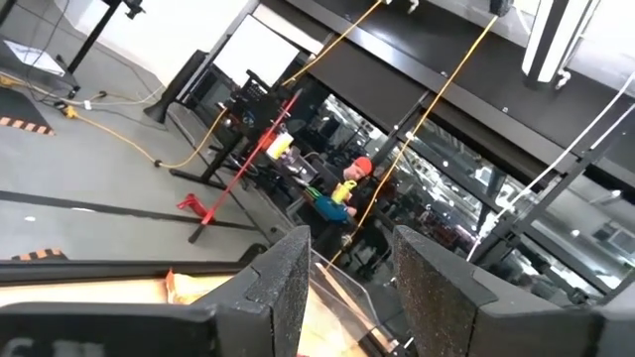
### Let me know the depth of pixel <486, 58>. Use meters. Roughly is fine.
~2.92 meters

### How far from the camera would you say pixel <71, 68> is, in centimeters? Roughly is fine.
~262 centimeters

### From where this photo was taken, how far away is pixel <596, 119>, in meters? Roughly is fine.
~2.51 meters

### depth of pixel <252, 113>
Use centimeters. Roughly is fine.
~240 centimeters

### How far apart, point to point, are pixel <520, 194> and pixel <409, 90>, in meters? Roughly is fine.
~1.40 meters

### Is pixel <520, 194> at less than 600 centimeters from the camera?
yes

